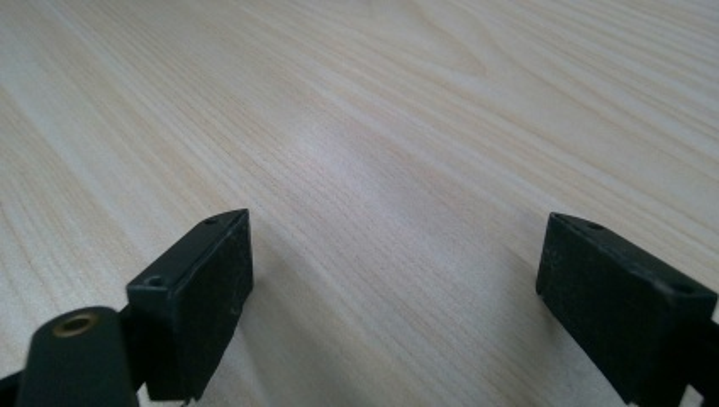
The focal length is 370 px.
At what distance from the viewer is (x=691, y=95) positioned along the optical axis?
13.9 cm

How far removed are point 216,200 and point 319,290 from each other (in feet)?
0.15

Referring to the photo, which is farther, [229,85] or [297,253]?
[229,85]

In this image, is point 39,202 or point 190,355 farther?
point 39,202

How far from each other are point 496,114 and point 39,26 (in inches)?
7.60

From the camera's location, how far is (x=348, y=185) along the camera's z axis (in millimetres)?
119

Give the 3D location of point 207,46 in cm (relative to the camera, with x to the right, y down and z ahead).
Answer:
(-6.2, -6.4, 15.1)

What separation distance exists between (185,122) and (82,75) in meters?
0.05

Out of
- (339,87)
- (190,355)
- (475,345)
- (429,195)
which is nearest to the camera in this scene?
(190,355)

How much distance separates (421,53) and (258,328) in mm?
119

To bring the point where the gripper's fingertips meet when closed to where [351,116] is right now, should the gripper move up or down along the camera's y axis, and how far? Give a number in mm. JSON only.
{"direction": "up", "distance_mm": 38}

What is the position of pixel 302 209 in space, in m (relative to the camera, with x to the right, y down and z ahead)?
(-0.018, 0.002, 0.115)

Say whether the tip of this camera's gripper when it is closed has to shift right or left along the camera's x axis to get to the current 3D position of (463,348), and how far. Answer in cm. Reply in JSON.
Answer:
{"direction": "right", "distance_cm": 1.9}

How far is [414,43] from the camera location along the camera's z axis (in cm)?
15.2

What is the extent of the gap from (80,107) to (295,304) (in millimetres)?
111

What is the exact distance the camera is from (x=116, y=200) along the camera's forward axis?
4.57 inches

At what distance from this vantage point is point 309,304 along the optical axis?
0.332ft

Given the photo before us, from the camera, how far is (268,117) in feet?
0.43

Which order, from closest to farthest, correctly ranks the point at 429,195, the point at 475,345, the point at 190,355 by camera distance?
the point at 190,355 → the point at 475,345 → the point at 429,195

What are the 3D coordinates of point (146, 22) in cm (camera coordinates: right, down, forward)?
(-9.2, -7.8, 15.8)

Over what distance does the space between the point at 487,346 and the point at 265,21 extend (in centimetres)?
15.1

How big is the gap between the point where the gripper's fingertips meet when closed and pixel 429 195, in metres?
0.02

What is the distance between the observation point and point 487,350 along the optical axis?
0.10 m

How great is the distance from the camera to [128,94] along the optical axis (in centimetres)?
13.8

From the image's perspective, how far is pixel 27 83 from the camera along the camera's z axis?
0.14m

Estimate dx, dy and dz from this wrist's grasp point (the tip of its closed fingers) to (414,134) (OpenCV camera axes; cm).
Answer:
(1.1, -3.0, 1.7)

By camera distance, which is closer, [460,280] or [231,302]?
[231,302]
